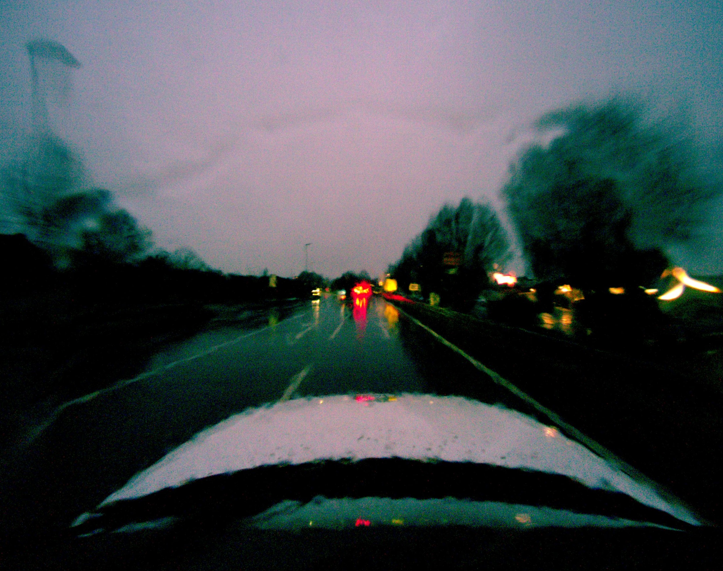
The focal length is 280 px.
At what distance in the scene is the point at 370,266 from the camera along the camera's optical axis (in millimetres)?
46505

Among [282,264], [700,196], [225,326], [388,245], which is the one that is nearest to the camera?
[700,196]

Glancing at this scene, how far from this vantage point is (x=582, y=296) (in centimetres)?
785

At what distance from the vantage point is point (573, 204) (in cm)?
772

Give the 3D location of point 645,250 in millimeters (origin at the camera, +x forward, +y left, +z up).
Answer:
(7237, -7583, 915)

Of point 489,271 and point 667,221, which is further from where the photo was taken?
point 489,271

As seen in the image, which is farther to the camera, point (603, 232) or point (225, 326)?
point (225, 326)

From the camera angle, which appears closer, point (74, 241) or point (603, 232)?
point (603, 232)

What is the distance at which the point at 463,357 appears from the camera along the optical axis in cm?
626

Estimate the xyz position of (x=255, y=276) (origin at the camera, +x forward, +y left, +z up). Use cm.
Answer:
(3491, 1287, 109)

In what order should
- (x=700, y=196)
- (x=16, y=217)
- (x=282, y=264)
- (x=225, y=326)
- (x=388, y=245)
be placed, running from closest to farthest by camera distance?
(x=700, y=196), (x=16, y=217), (x=225, y=326), (x=282, y=264), (x=388, y=245)

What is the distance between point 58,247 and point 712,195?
20315mm

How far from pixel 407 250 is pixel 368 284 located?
32.6m

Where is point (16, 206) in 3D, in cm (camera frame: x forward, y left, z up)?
(1005, 1174, 265)

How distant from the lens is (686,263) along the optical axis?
6.54 metres

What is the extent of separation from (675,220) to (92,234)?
19157 millimetres

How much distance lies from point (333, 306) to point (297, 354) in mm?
26787

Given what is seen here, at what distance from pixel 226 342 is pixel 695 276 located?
50.2m

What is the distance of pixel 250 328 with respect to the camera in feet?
112

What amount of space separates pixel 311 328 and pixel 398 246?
1443 inches

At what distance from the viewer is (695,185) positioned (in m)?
6.27

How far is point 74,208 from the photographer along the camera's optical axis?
442 inches

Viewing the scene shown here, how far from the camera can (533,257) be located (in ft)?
25.4
